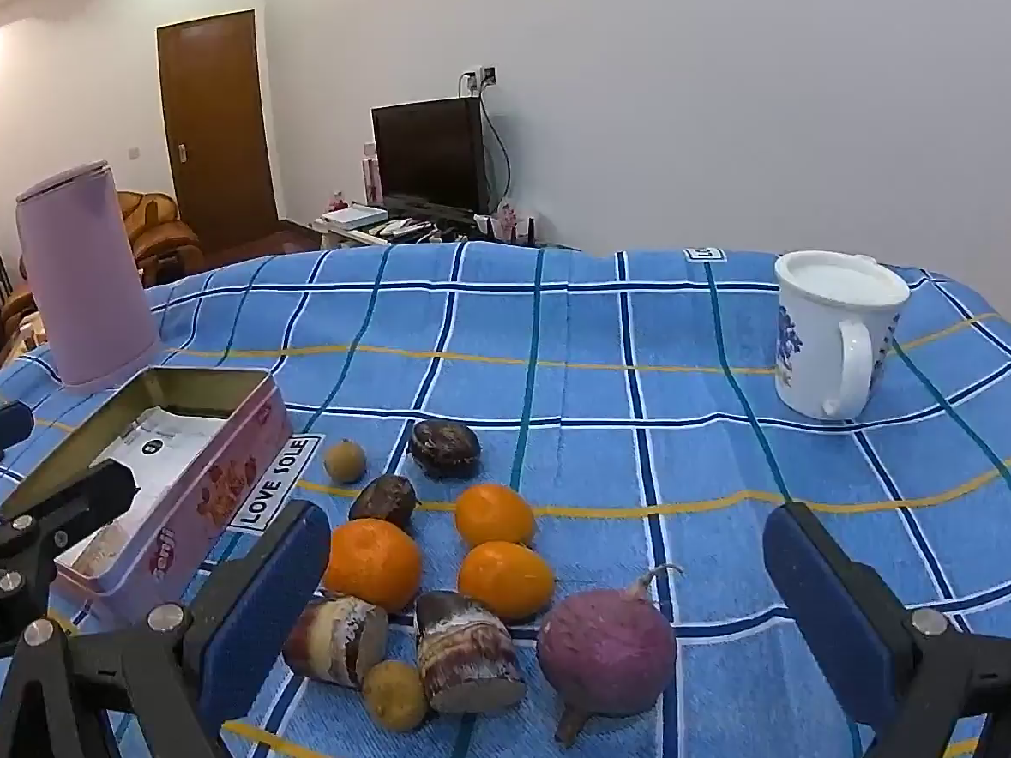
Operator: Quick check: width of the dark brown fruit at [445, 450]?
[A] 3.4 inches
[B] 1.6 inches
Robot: [B]
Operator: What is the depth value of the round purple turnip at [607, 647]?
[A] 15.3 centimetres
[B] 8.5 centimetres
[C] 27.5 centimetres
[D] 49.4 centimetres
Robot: [A]
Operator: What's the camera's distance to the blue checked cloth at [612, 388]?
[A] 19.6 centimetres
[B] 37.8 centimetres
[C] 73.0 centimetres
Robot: [B]
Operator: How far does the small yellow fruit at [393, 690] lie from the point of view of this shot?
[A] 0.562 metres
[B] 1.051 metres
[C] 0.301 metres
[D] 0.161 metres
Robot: [D]
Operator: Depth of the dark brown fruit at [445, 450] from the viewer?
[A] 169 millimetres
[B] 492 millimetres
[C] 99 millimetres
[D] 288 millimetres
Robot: [D]
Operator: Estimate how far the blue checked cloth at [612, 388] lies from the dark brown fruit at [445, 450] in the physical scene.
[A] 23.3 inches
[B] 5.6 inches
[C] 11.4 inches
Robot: [B]
